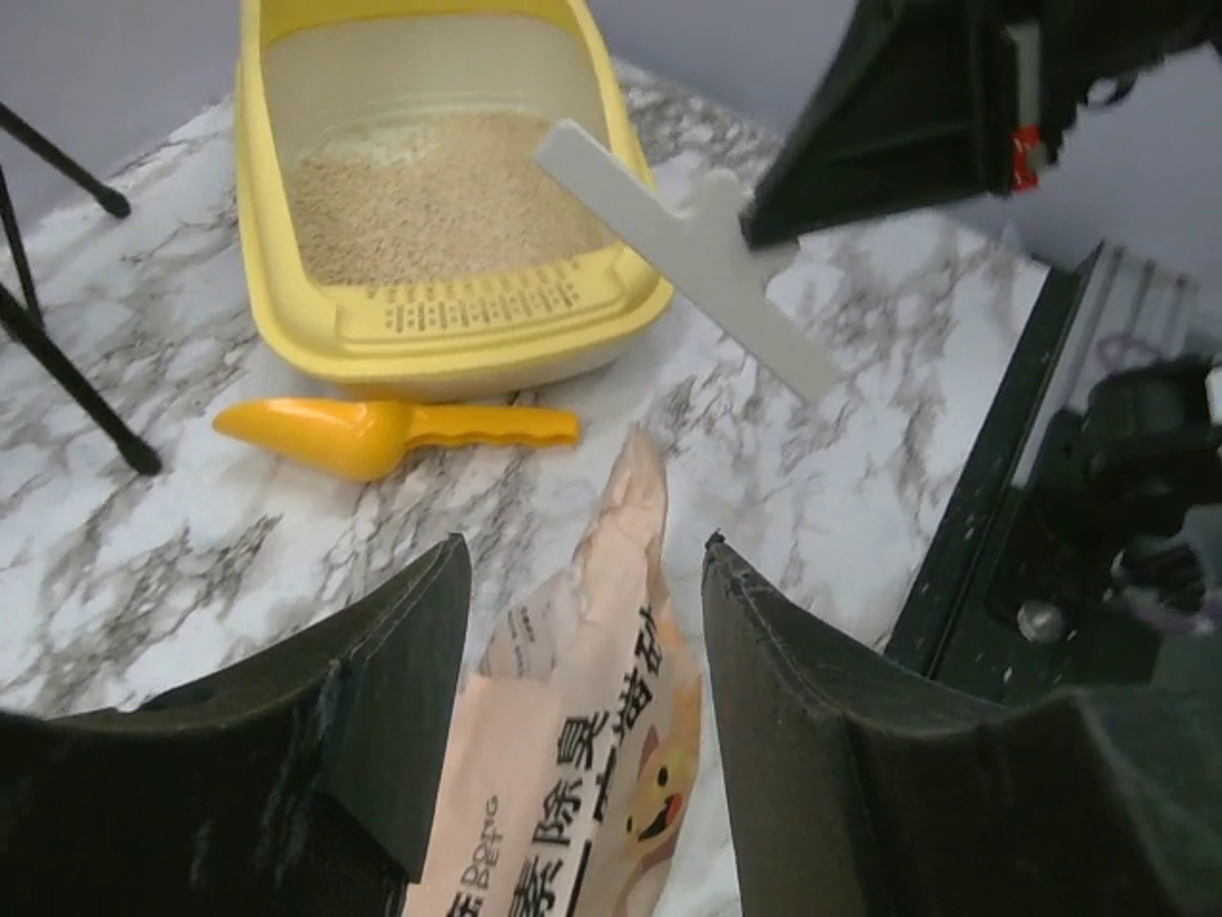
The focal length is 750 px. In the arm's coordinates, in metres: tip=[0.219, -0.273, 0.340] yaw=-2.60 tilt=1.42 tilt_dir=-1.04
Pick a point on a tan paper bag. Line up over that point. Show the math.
Tan paper bag: at (575, 734)
Spot straight below the gripper: (559, 731)
Offset right in the image ≈ 0.007 m
Offset up in the image ≈ -0.003 m
Image right, in the arm's axes = (cos(yaw), sin(yaw)) = (cos(-2.60), sin(-2.60)) = (-0.857, -0.516)
Image up, in the arm's axes = (-sin(yaw), cos(yaw)) = (0.516, -0.857)
Move = offset right × image right + offset up × image up = 0.007 × (-0.857, -0.516) + (-0.003) × (0.516, -0.857) = (-0.008, -0.001) m
Goal = tip + move = (0.219, -0.273) + (-0.008, -0.001) = (0.211, -0.274) m
Length of the move = √((-0.008)² + (-0.001)²) = 0.008 m
Lined up already (within 0.02 m)? 0.008 < 0.02, so yes
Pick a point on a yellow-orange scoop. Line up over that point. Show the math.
Yellow-orange scoop: at (358, 440)
Spot straight below the gripper: (559, 731)
Offset right in the image ≈ -0.128 m
Offset up in the image ≈ 0.190 m
Image right, in the arm's axes = (cos(yaw), sin(yaw)) = (cos(-2.60), sin(-2.60)) = (-0.857, -0.516)
Image up, in the arm's axes = (-sin(yaw), cos(yaw)) = (0.516, -0.857)
Move = offset right × image right + offset up × image up = -0.128 × (-0.857, -0.516) + 0.190 × (0.516, -0.857) = (0.208, -0.097) m
Goal = tip + move = (0.219, -0.273) + (0.208, -0.097) = (0.427, -0.370) m
Length of the move = √(0.208² + (-0.097)²) = 0.230 m
Lined up already (within 0.02 m)? 0.230 ≥ 0.02, so no
